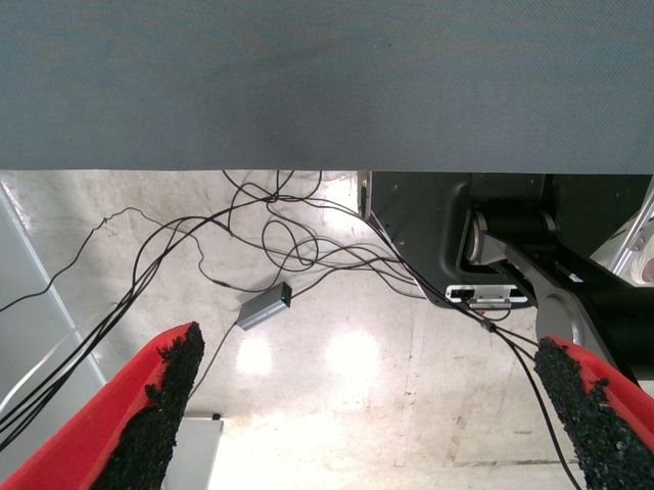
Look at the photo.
From where this photo was taken, how far away is the grey box at <264, 304>? Answer in a sentence. -> The range from the camera to the grey box at <264, 304> is 139 cm.
Judging by depth only, is the spot at pixel <267, 152> nearer to the viewer than the spot at pixel <328, 457>? True or false? -> True.
Give the depth of the spot at pixel <568, 82> relative to the camera. Answer in a sentence. -> In camera coordinates, the spot at pixel <568, 82> has a depth of 19 cm.
